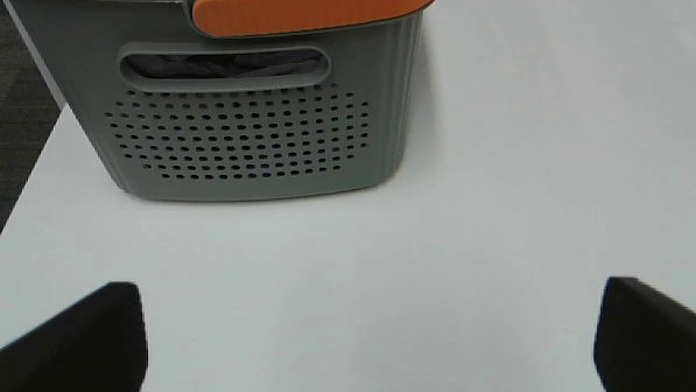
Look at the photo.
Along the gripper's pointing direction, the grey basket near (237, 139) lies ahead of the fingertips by 26.7 cm.
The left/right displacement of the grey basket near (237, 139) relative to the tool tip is 8.6 cm left.
